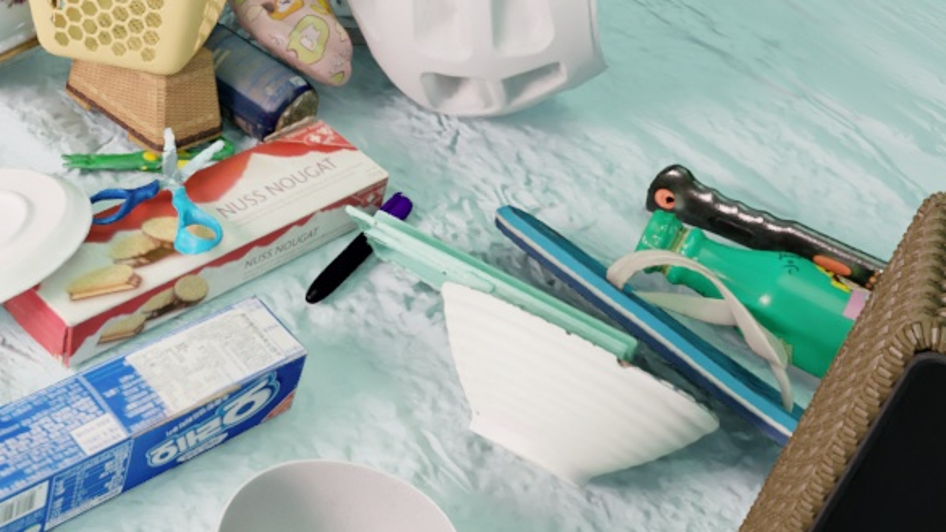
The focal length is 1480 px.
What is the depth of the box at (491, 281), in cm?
91.5
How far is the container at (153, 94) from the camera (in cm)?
104.0
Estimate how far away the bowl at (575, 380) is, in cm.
85.7
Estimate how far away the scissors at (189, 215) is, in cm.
93.6
